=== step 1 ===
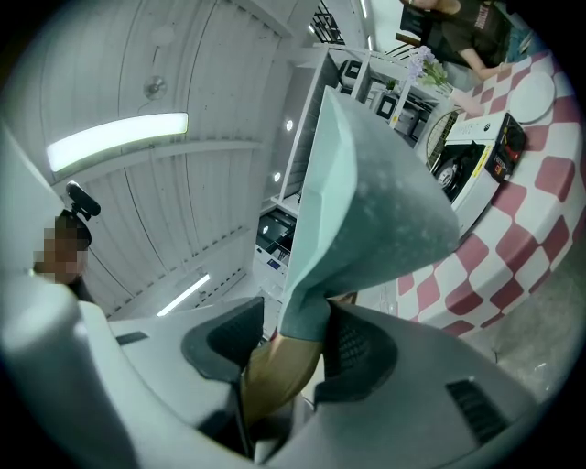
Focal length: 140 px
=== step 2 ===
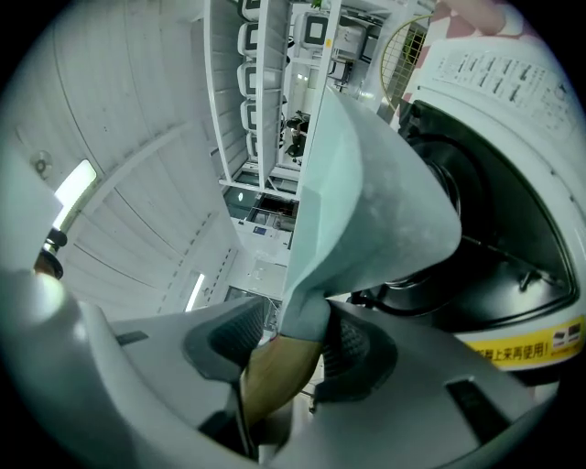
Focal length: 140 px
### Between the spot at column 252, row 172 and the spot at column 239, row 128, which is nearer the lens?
the spot at column 239, row 128

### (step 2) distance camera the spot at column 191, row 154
about 5.6 feet

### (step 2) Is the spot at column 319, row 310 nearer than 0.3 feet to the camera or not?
yes

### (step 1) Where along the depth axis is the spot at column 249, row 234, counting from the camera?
about 11.2 feet

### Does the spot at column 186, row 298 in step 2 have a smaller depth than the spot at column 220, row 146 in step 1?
no

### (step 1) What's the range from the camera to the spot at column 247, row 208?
about 9.5 feet

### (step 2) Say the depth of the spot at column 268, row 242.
about 15.5 feet

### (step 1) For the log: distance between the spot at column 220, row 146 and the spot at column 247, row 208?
about 5.1 feet

